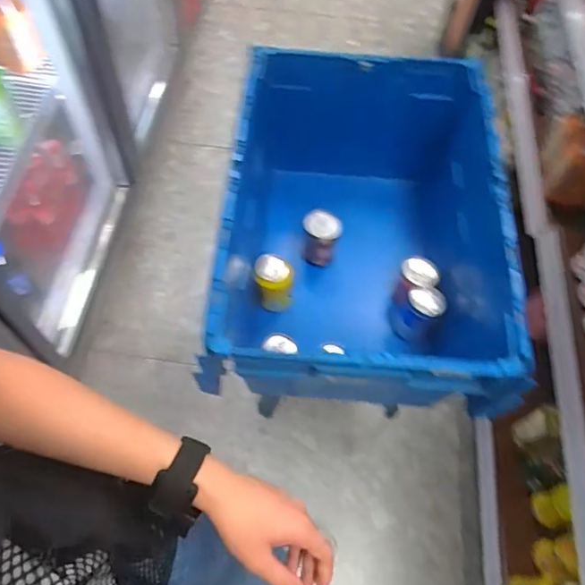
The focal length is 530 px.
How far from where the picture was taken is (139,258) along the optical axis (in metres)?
1.574

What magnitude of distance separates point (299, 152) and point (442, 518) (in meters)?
0.891

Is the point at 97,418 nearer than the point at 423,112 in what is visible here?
Yes

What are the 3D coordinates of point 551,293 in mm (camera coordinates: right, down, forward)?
(540, 2, 1131)

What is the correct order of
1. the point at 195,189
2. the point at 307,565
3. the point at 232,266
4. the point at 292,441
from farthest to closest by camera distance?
the point at 195,189 > the point at 292,441 > the point at 232,266 > the point at 307,565

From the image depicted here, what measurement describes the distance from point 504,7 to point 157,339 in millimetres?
1343

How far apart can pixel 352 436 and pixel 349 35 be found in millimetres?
1760

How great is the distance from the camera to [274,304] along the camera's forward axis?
965 mm

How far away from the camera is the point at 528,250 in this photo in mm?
1192

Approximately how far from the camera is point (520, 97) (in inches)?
54.58

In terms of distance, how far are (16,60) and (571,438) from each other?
4.656 ft

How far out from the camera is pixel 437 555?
3.975 ft

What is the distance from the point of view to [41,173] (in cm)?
129.8

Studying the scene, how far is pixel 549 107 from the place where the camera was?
1256 mm

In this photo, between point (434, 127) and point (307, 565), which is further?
point (434, 127)

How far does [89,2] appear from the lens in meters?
1.202

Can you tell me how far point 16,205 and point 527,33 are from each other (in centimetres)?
137.5

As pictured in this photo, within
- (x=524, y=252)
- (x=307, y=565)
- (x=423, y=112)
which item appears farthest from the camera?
(x=524, y=252)

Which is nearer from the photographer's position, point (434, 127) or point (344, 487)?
point (434, 127)

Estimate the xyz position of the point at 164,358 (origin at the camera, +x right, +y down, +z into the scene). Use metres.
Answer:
(-0.350, 0.177, 1.417)

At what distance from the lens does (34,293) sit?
1258 millimetres

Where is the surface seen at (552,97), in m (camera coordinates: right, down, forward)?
(0.610, -0.460, 1.267)

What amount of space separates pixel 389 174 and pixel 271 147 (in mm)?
260
